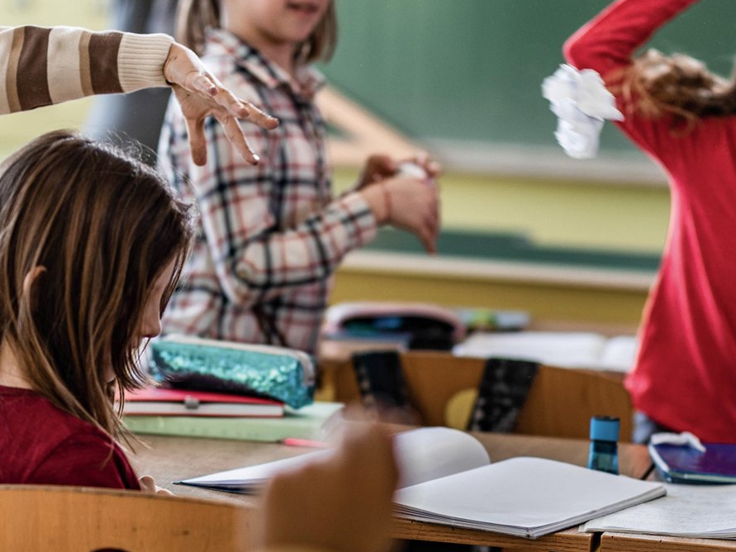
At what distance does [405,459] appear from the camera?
73.9 inches

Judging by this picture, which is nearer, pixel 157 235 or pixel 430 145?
pixel 157 235

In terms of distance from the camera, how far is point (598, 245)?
388cm

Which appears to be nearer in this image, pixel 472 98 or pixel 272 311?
pixel 272 311

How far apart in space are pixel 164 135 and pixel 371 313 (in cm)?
87

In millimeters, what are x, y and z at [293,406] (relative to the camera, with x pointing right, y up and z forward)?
(-106, -186, 2153)

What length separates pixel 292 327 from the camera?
2600 millimetres

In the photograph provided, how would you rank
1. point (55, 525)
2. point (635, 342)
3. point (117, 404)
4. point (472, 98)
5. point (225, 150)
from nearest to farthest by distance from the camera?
point (55, 525), point (117, 404), point (225, 150), point (635, 342), point (472, 98)

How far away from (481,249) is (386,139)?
1.28 feet

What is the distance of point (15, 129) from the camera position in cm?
434

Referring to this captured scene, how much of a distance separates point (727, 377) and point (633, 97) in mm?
477

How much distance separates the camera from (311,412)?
7.15 feet

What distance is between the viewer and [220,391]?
2.14 m

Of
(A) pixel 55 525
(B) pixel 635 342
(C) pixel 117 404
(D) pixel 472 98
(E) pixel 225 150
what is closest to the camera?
(A) pixel 55 525

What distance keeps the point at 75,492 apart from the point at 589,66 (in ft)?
4.87

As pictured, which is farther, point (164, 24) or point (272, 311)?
point (164, 24)

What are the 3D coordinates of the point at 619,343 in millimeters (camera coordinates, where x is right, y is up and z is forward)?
(523, -140, 3162)

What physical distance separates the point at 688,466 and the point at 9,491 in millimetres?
934

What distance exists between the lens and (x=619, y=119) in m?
2.46

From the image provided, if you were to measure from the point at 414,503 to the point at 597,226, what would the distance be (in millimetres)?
2327

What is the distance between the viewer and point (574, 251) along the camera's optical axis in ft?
12.8

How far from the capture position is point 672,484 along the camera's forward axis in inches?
73.9

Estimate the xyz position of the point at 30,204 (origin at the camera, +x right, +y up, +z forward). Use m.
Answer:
(-0.34, 0.07, 1.52)
